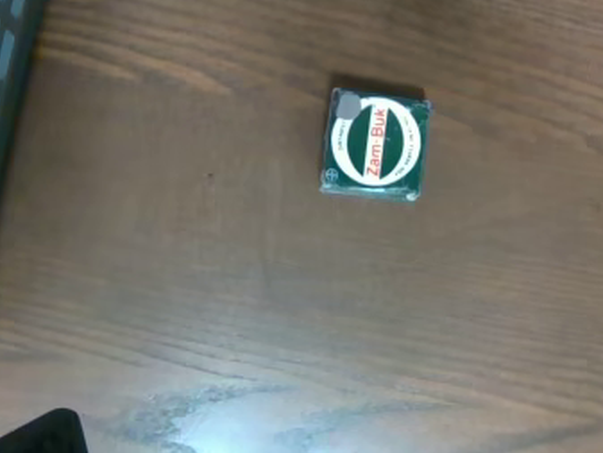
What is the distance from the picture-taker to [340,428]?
1.209ft

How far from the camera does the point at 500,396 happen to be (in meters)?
0.369

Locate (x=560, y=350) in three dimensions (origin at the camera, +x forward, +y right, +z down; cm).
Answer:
(37.1, 17.4, 8.3)

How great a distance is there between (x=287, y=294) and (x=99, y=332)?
119 millimetres

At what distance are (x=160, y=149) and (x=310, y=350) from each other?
0.528 feet

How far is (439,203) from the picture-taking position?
14.99 inches

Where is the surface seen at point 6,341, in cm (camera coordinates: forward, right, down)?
(37.7, -18.1, 7.1)

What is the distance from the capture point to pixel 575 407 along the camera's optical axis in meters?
0.367

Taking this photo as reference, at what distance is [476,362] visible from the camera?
371mm

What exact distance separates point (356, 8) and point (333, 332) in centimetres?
21.7

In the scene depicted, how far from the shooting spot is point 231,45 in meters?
0.392

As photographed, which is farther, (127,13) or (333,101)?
(127,13)

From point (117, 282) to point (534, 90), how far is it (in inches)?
11.96

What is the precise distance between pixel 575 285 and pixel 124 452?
1.019ft

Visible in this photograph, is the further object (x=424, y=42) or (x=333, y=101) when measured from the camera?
(x=424, y=42)

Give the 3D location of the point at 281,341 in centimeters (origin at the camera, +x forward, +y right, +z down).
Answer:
(37.4, -1.2, 7.3)

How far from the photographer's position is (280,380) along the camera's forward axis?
14.64 inches

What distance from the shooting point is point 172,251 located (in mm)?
380

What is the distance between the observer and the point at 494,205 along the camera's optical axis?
38.0 cm

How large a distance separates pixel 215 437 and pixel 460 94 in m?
0.276
